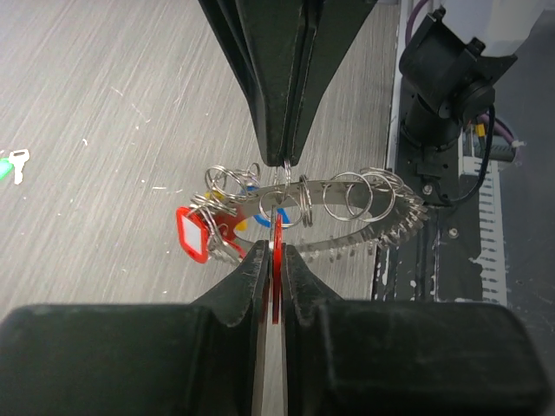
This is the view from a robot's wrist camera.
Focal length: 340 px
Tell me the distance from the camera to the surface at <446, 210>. Approximately 37.8 cm.
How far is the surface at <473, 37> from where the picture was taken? Approximately 27.3 cm.
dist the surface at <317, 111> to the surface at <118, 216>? Approximately 28.5 cm.
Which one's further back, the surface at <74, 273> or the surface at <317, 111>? The surface at <317, 111>.
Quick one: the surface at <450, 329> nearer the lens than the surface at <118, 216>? Yes.
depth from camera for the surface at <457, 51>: Approximately 28.6 cm.
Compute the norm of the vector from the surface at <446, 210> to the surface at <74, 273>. Approximately 42.4 cm.
